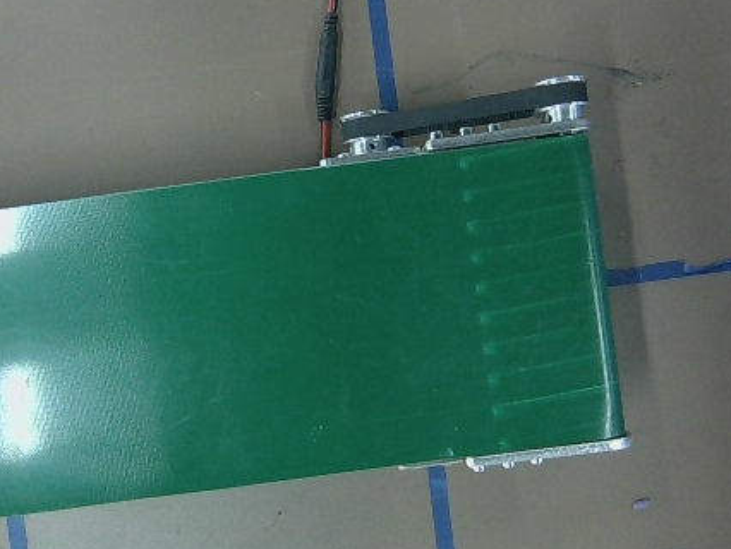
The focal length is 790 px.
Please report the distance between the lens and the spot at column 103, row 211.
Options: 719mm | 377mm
377mm
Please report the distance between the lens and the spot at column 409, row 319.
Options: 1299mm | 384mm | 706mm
384mm
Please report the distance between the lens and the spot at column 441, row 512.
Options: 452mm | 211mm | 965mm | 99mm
452mm
